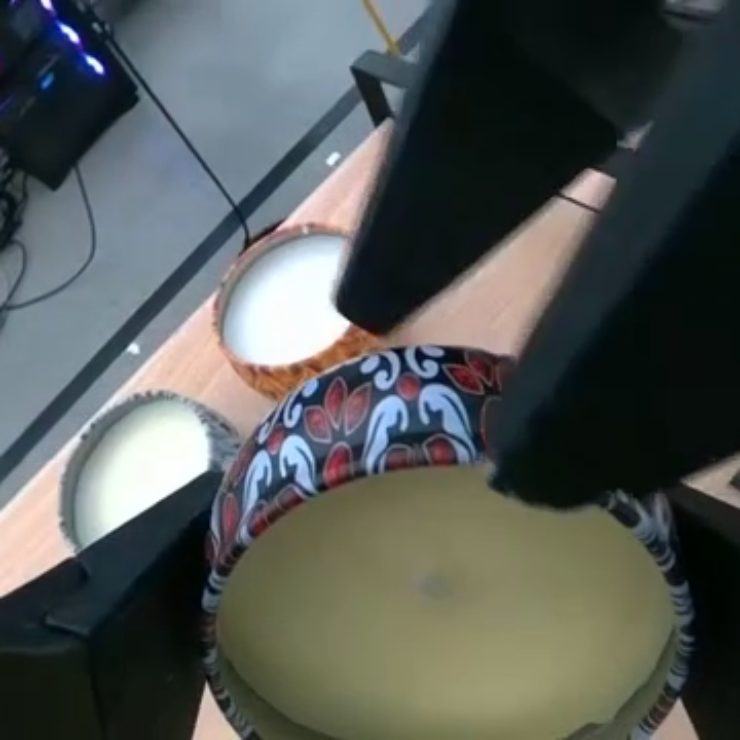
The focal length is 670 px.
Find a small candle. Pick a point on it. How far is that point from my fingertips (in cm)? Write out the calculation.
Where the fingertips would meet: pixel (420, 493), depth ≈ 11.0 cm
Small candle: pixel (442, 613), depth ≈ 9.5 cm
Forward = object depth - fingertip depth = 9.5 - 11.0 = -1.5 cm
Right of the fingertips ≈ 0.2 cm
Down from the fingertips ≈ 1.5 cm
Straight-line distance = sqrt(forward^2 + right^2 + down^2) = sqrt((-1.5)^2 + 0.2^2 + 1.5^2) = 2.1 cm
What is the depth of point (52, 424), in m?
1.687
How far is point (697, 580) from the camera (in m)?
0.083
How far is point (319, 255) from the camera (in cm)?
23.1
